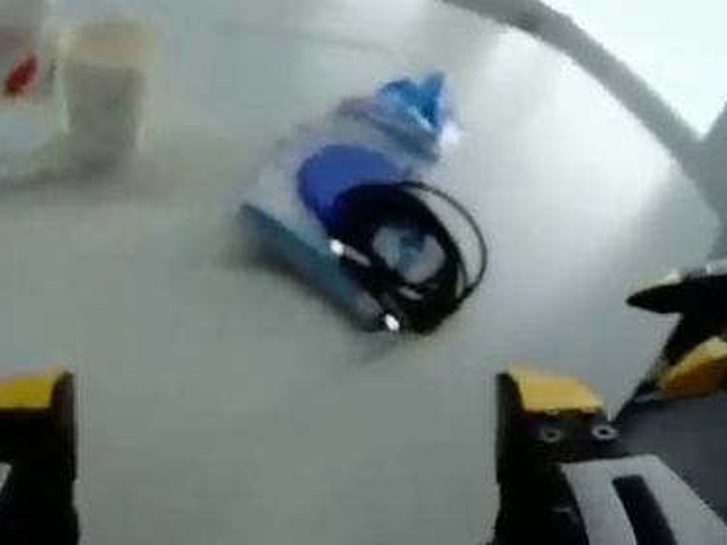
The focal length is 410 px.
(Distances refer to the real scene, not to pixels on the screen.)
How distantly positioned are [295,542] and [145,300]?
0.144 m

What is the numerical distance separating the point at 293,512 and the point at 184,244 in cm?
16.1

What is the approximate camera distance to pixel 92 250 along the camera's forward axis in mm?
194

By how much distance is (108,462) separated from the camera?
14.2 cm

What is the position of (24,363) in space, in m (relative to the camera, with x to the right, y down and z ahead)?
(-0.154, 0.050, 0.143)

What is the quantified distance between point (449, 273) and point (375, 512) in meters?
0.164

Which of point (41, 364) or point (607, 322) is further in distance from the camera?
point (607, 322)

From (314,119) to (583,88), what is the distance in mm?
1383

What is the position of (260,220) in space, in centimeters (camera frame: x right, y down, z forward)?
(-5.8, -2.9, 22.6)

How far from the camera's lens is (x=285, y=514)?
0.543 ft

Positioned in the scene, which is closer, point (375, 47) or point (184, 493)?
point (184, 493)

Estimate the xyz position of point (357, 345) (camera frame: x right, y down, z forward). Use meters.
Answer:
(-0.003, 0.042, 0.239)

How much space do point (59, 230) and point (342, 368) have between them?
0.180 m

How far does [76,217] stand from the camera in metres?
0.199

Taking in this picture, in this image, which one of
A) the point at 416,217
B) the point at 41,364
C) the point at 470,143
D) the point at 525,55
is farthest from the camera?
the point at 525,55

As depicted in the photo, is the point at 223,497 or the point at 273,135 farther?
the point at 273,135

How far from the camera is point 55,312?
16.5 centimetres

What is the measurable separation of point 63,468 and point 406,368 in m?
0.200

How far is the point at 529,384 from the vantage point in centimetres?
11.0

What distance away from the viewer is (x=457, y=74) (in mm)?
642

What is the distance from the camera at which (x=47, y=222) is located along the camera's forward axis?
187mm

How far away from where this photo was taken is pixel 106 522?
0.413 ft

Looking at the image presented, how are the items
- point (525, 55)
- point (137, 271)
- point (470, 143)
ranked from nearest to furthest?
point (137, 271), point (470, 143), point (525, 55)
